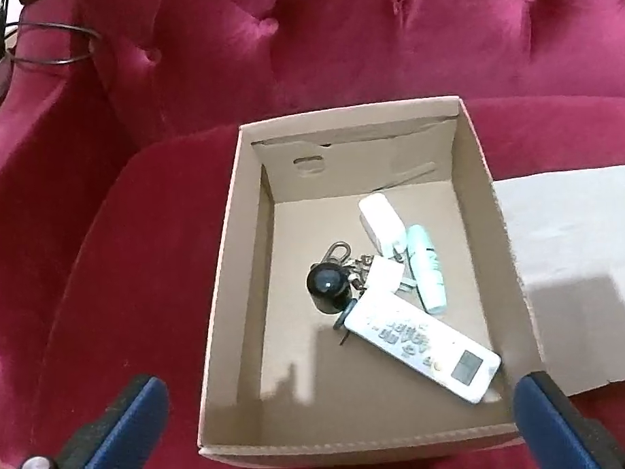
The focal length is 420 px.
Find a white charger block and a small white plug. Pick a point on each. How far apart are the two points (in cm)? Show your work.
White charger block: pixel (379, 221), depth ~ 38.7 cm
Small white plug: pixel (383, 276), depth ~ 36.5 cm
Difference in the image plane ~ 5.0 cm
Depth difference = 38.7 - 36.5 = 2.2 cm
Distance = sqrt(difference in the image plane**2 + depth difference**2) = sqrt(5.0**2 + 2.2**2) = 5.5 cm
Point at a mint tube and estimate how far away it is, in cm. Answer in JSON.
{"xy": [427, 267], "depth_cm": 36.8}
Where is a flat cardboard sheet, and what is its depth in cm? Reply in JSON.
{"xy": [604, 262], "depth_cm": 35.7}
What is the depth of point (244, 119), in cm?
59.3
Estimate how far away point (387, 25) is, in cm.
47.3
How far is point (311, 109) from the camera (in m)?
0.578
